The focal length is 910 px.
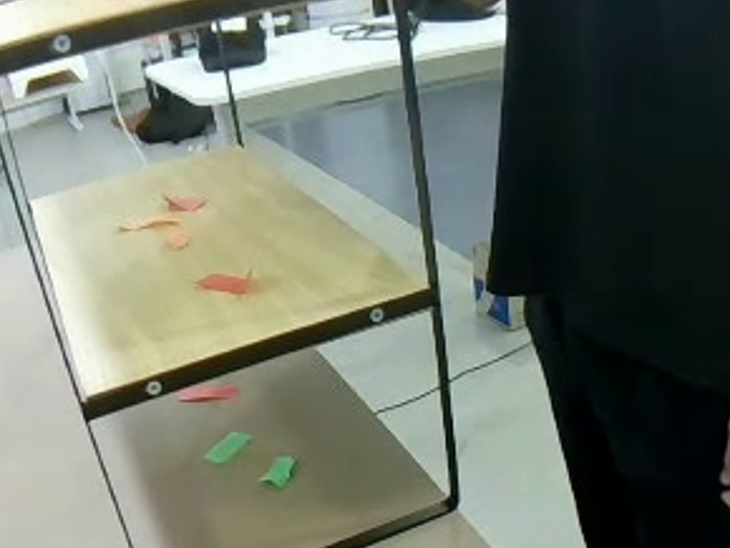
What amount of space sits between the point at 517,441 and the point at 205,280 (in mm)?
1625

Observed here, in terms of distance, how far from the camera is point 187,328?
508 mm

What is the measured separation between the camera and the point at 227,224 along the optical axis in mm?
651

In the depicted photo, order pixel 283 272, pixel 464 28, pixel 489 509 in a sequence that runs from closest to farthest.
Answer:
pixel 283 272
pixel 489 509
pixel 464 28

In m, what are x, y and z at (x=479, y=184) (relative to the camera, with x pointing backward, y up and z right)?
(-3.745, 0.376, 0.471)

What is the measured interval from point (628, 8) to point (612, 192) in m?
0.14

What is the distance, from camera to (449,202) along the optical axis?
141.68 inches

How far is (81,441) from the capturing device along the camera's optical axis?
716 mm

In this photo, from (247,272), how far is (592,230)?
27.7cm

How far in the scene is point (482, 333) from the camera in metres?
2.57

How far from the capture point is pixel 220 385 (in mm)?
768

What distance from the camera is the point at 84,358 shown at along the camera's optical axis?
1.607ft

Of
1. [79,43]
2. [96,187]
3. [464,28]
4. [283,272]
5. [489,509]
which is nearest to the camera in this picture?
[79,43]

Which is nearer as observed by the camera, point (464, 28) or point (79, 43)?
point (79, 43)

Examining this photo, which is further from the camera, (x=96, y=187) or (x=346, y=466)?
(x=96, y=187)

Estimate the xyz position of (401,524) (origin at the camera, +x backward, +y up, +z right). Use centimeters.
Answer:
(-56.4, -15.9, 2.3)

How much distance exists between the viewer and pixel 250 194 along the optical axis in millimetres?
712

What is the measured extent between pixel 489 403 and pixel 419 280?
5.823ft

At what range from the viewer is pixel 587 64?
635mm

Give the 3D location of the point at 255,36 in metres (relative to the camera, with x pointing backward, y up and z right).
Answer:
(-2.287, 0.618, -0.281)

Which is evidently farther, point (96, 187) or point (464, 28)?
point (464, 28)

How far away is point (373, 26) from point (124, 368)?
2173mm

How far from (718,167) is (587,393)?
301 millimetres
